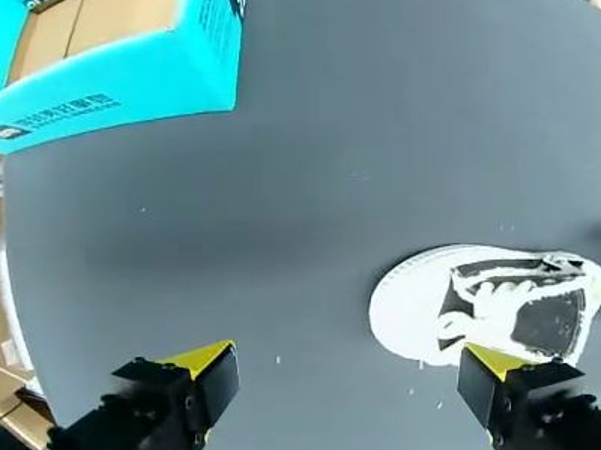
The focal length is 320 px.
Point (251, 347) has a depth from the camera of 0.28 metres.
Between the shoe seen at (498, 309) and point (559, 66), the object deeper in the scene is point (559, 66).
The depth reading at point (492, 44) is 0.26 metres.
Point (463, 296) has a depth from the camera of 0.21 metres.
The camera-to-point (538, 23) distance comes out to 0.25 metres.
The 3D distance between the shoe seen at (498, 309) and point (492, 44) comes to 0.28 metres.
